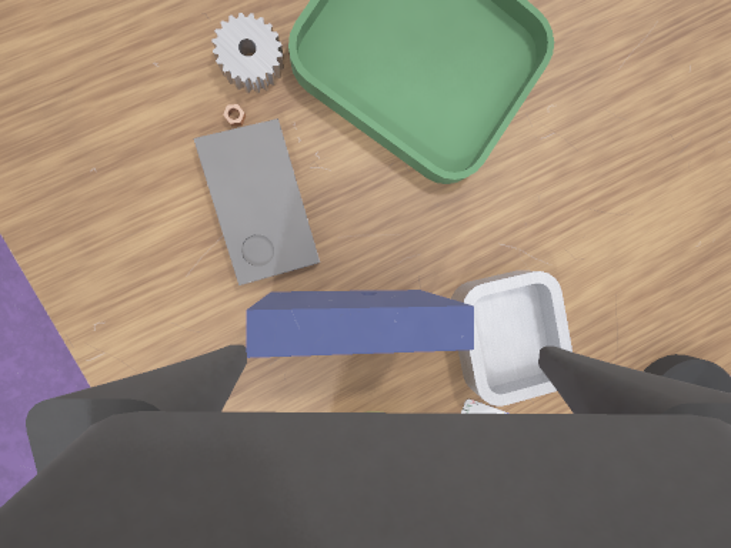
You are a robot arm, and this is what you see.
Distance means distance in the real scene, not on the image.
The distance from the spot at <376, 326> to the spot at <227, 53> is 8 in.
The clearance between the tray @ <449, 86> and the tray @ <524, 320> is 3 in.
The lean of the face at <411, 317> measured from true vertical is 90 deg.
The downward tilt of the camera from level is 82 deg.
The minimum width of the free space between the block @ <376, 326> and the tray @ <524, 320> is 1 in.
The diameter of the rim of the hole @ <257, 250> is 1 in.
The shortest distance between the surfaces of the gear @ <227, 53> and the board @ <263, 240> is 1 in.
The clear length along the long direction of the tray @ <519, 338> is 3 in.
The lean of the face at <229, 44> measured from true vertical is 90 deg.
